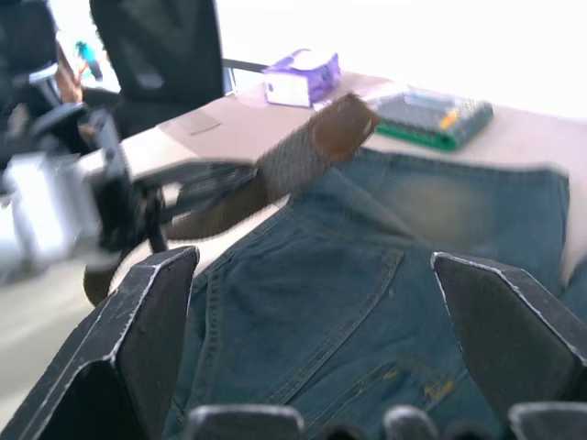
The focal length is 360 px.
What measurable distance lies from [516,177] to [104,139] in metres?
0.39

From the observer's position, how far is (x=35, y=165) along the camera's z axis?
0.18 m

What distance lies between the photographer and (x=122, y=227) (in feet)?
0.71

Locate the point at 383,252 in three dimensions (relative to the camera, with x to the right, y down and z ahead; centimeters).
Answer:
(8.1, 3.1, 32.5)

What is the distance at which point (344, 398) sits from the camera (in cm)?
23.4

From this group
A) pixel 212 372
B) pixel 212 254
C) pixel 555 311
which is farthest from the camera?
pixel 212 254

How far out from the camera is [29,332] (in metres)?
0.33

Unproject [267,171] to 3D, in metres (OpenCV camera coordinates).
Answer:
(-0.017, -0.030, 0.233)

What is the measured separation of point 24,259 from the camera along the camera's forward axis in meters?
0.18

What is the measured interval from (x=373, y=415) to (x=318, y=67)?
51.4 centimetres

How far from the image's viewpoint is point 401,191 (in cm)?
39.5

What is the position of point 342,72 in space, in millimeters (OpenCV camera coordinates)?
(96, -287, 710)

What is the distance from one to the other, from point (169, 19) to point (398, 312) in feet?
3.08

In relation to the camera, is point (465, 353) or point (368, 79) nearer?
point (465, 353)

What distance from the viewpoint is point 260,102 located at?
2.174ft

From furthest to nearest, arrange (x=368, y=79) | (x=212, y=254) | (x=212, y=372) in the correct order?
(x=368, y=79) → (x=212, y=254) → (x=212, y=372)

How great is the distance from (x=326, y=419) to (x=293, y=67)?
53.0 cm

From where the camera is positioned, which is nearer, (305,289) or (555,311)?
(555,311)

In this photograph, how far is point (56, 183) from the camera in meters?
0.18

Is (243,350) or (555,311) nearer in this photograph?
(555,311)

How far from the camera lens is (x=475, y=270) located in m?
0.08

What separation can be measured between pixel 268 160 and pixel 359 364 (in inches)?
6.04

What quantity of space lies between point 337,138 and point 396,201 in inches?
7.67
